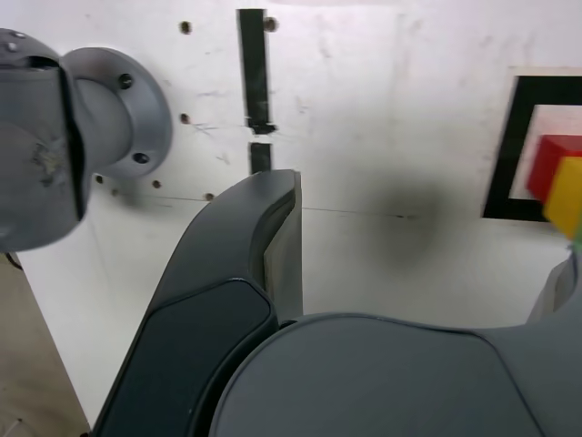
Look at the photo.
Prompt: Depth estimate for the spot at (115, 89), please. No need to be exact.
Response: 10 inches

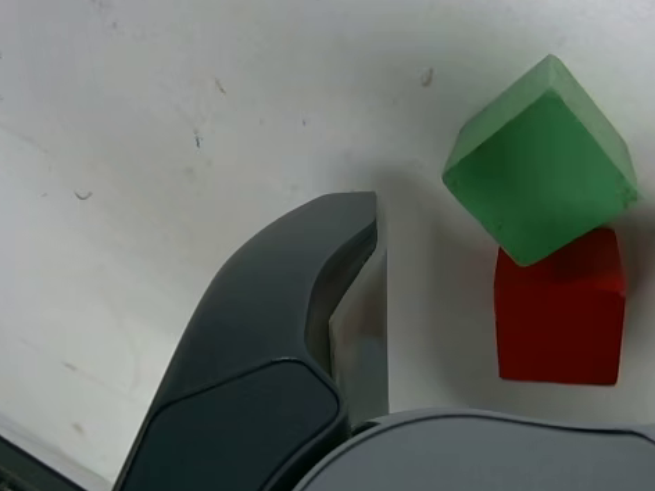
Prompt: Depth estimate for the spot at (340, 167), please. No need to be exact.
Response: 8 inches

